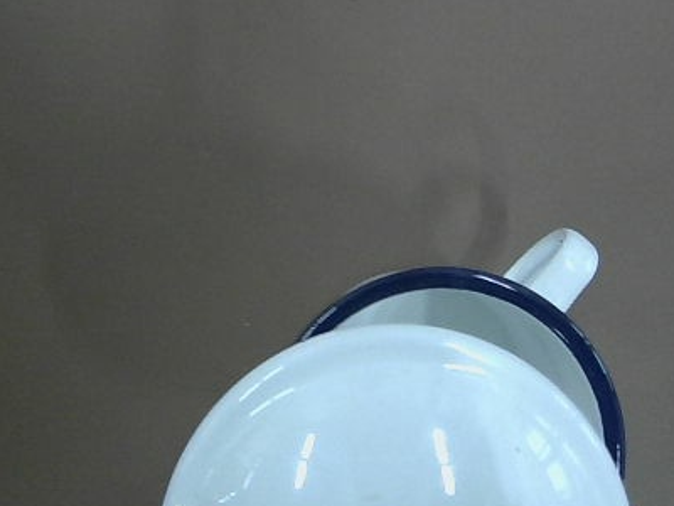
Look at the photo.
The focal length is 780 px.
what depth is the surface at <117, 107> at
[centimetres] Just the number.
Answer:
33.3
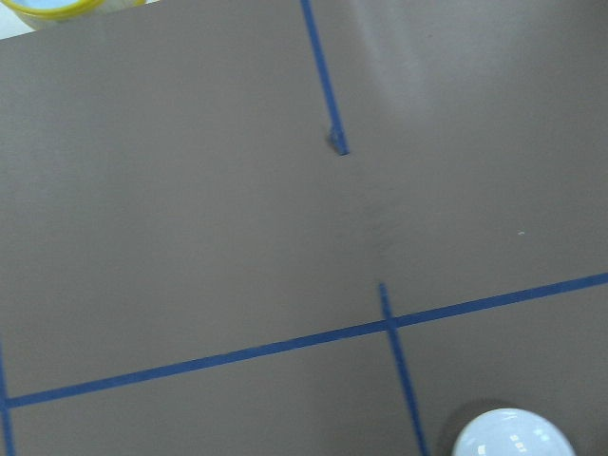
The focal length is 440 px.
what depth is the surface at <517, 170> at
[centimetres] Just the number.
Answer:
44.1
